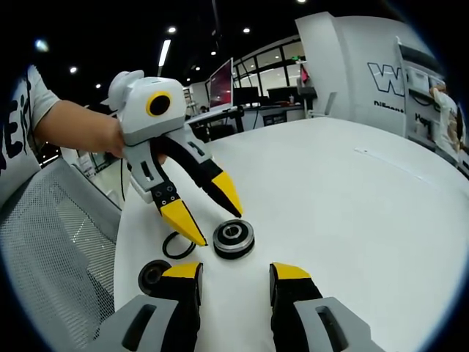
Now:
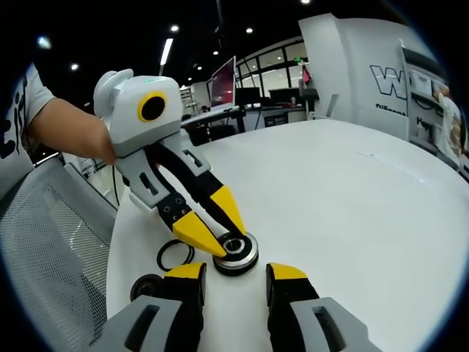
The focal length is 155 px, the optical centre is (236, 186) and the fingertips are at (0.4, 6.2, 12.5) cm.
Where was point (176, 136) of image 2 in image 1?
[181, 130]
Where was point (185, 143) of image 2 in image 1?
[188, 136]
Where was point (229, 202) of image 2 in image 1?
[228, 186]
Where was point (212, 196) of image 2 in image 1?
[214, 179]
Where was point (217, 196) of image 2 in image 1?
[218, 179]
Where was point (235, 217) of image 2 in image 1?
[235, 200]
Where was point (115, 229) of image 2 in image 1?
[121, 222]
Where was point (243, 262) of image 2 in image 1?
[240, 245]
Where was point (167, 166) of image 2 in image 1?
[172, 155]
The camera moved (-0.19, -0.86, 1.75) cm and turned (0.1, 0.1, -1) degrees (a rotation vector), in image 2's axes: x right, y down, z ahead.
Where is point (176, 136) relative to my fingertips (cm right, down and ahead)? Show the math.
Match in image 1: (181, 130)
Lens distortion: small
Corrected for the turn = (181, 130) rotated by (-0.1, -0.1, 1) degrees = (182, 129)
Parallax in y = 129 − 136 = -7 px, too small to triangulate
Depth ≈ 15.6 cm
Right of the camera ≈ -6.5 cm
Down from the camera ≈ -5.5 cm
From the fingertips = (right, down, depth) − fingertips = (-6.5, -5.5, 15.6) − (0.4, 6.2, 12.5) = (-6.9, -11.7, 3.1) cm
Would the fingertips close on that exact spot? no
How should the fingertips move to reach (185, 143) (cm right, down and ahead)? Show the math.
Match in image 1: (188, 136)
Lens distortion: small
Corrected for the turn = (188, 136) rotated by (-0.1, -0.1, 1) degrees = (189, 135)
Parallax in y = 135 − 143 = -8 px, too small to triangulate
Depth ≈ 15.5 cm
Right of the camera ≈ -5.4 cm
Down from the camera ≈ -4.6 cm
From the fingertips = (right, down, depth) − fingertips = (-5.4, -4.6, 15.5) − (0.4, 6.2, 12.5) = (-5.8, -10.8, 3.0) cm
Would the fingertips close on that exact spot? no
